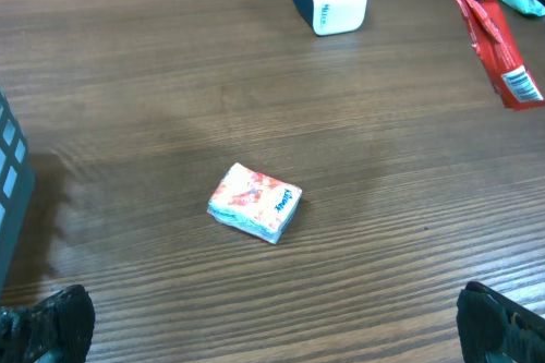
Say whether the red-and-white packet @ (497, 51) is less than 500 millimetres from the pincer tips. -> yes
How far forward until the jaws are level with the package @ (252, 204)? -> about 0.199 metres
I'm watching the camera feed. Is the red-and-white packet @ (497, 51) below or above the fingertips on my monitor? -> above
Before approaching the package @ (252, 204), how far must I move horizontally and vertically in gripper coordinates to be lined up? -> 0.021 metres to the left, 0.085 metres down
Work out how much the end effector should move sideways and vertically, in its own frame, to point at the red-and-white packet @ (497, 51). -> 0.152 metres to the right, 0.044 metres up
